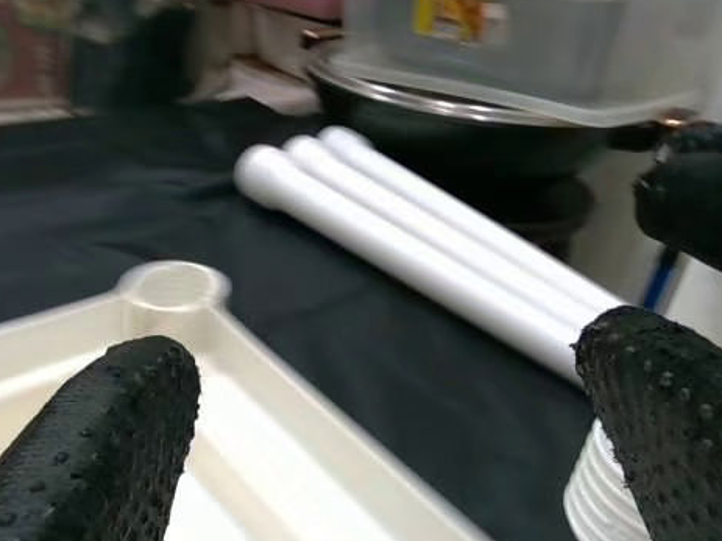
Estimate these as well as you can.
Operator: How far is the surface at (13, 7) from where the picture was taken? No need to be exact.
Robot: 64 cm
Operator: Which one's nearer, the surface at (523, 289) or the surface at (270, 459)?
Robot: the surface at (270, 459)
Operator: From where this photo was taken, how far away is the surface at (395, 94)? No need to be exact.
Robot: 58 cm
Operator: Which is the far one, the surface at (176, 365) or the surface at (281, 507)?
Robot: the surface at (281, 507)
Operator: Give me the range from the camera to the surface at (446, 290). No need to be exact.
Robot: 41 cm
